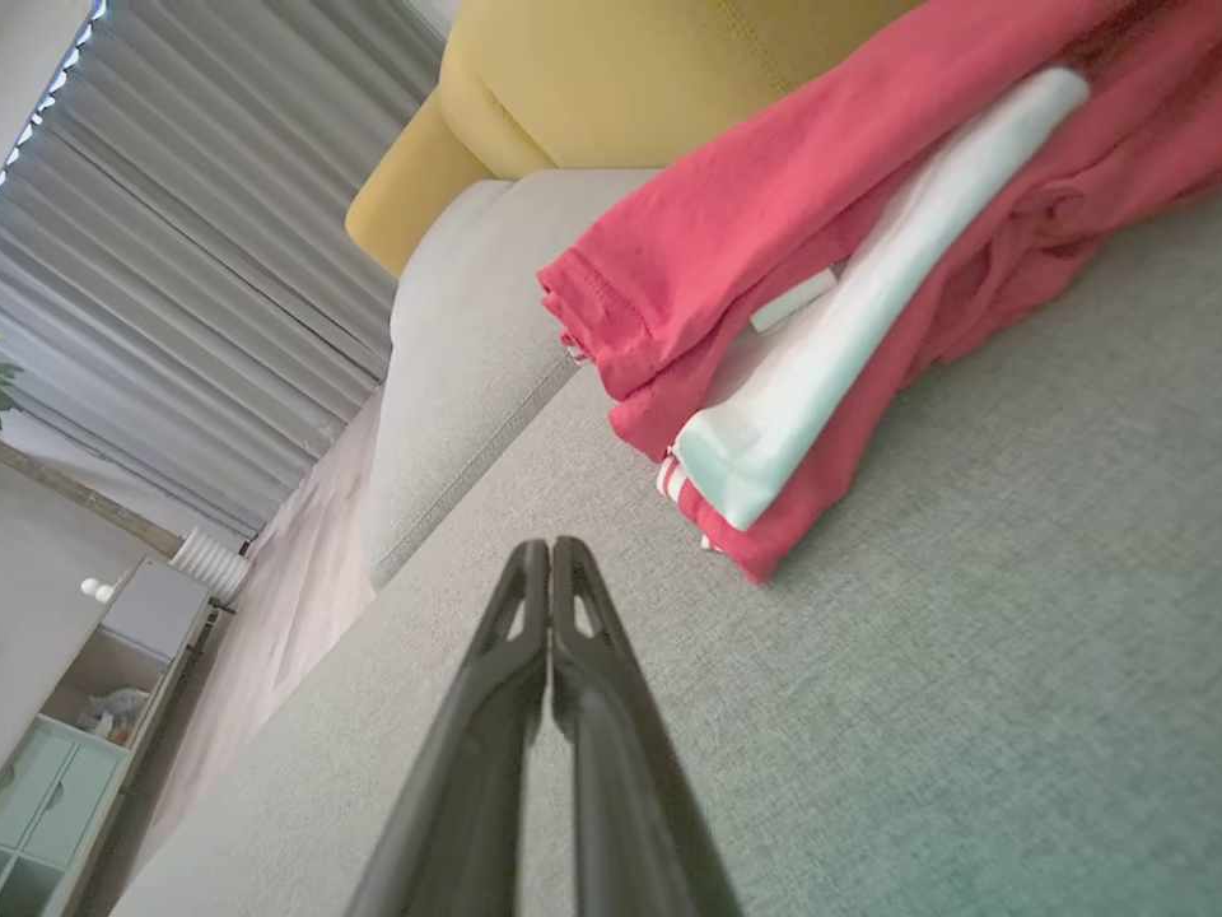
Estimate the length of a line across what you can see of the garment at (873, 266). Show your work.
Physical span ≈ 12.5 cm
Edges: (699, 491), (1013, 88)
Span in pixels = √((1013 − 699)² + (491 − 88)²) = 511 px
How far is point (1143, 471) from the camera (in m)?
0.129
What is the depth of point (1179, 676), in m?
0.109
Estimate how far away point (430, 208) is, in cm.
257.2
